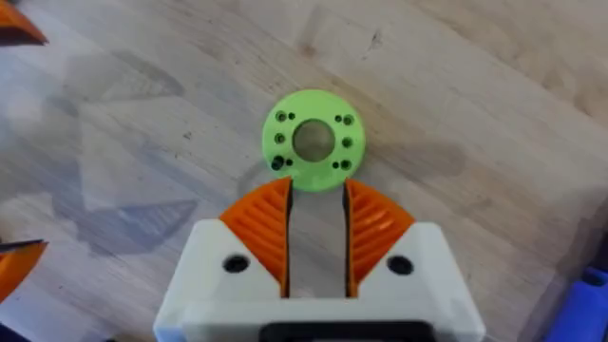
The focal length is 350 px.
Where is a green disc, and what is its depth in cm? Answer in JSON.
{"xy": [307, 107], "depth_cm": 29.3}
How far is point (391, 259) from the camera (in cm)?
14.0
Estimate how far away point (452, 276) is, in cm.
13.1
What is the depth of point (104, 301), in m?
0.32
